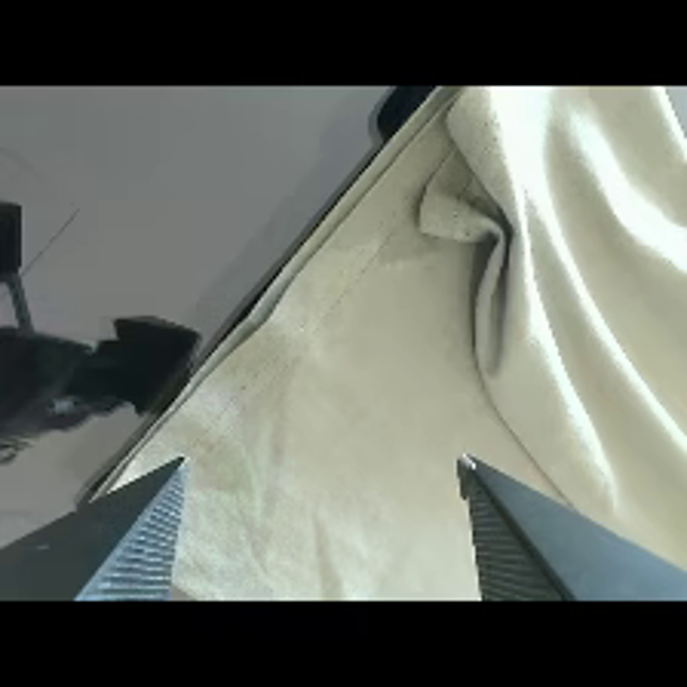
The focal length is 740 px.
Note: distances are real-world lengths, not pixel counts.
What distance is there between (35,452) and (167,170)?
0.352 ft

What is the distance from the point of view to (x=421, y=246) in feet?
0.983

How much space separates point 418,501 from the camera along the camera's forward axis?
1.022ft

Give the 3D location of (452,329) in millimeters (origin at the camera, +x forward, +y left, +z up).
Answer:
(309, -55, 11)

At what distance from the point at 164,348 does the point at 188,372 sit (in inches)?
0.50

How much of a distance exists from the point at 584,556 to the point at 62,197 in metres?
0.213

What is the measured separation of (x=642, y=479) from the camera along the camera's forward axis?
1.191 ft

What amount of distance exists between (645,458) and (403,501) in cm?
13.6

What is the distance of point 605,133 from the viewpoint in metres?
0.330

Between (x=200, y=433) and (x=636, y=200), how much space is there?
0.227 metres

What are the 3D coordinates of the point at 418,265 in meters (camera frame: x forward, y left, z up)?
(0.300, -0.040, 0.037)

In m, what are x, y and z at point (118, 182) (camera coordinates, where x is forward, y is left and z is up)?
(0.252, 0.069, 0.059)

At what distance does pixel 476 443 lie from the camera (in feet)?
1.052

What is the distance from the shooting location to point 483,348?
1.029ft

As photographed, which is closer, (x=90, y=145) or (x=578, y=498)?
(x=90, y=145)

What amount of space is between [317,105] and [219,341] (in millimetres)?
96

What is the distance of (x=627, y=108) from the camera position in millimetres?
333

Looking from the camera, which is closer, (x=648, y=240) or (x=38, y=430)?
(x=38, y=430)

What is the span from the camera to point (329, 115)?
0.279 metres

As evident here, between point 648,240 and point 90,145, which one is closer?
point 90,145

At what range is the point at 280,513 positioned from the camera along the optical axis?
11.23 inches
